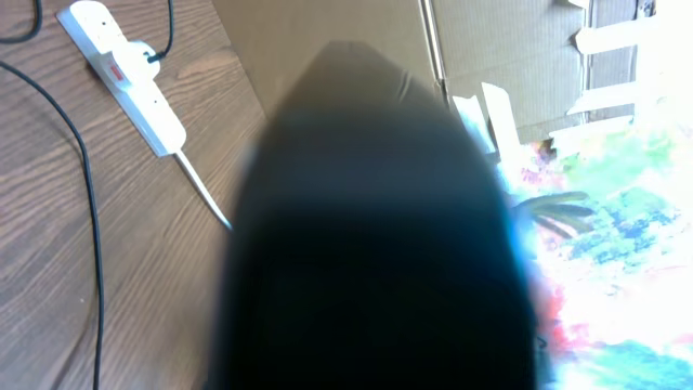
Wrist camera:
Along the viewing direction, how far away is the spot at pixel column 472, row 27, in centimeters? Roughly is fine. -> It's roughly 75 cm from the lens.
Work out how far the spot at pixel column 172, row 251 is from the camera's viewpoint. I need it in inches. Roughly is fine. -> 20 in or so.
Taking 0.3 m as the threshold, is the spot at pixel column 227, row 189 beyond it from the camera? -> Yes.
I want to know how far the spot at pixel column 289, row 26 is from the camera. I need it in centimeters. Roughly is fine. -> Roughly 78 cm.
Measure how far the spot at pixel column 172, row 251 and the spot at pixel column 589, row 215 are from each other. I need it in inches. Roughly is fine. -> It comes to 43 in.
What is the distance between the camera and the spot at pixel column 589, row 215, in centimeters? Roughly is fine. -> I'd say 102 cm.
